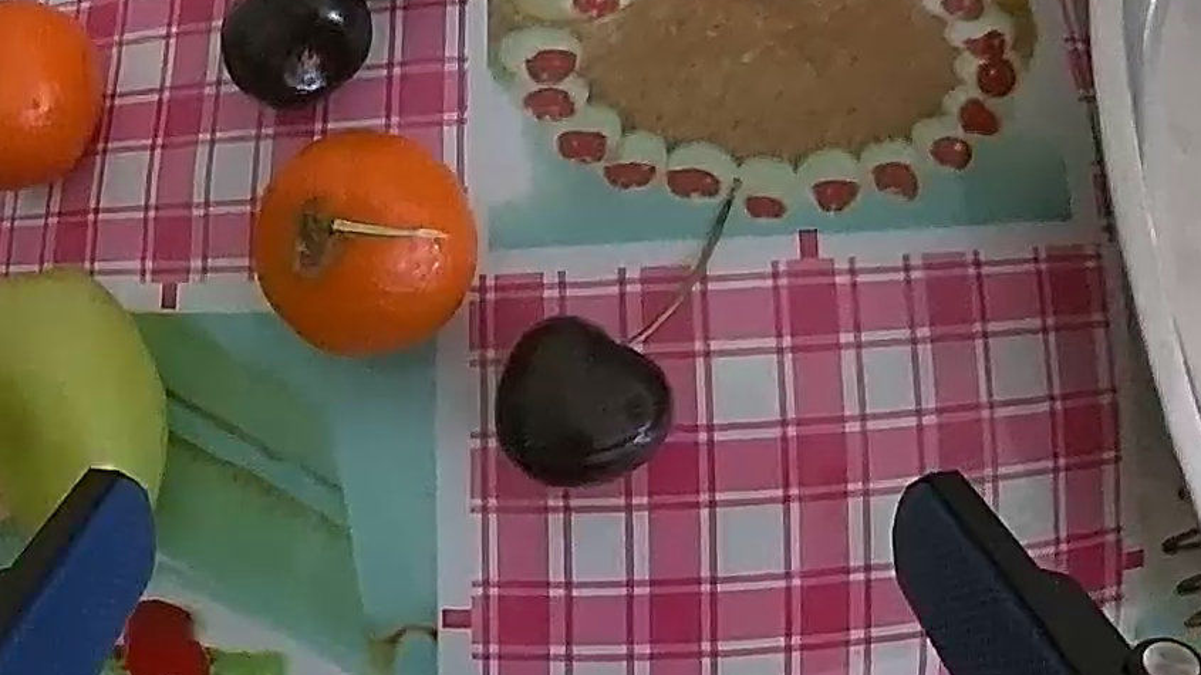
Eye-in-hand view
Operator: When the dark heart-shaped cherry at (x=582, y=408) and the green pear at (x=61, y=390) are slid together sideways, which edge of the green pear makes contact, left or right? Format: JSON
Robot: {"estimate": "right"}
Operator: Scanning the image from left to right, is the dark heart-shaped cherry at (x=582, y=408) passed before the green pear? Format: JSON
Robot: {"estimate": "no"}
